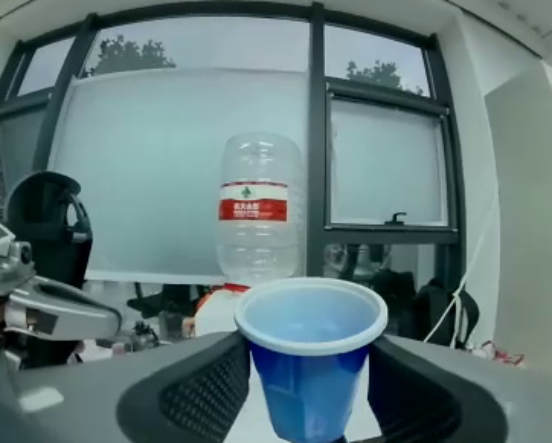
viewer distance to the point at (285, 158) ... 60.8 cm
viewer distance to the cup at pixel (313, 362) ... 7.3 cm
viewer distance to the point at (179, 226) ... 114.5 cm
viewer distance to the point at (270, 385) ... 8.5 cm
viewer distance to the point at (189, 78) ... 119.7 cm
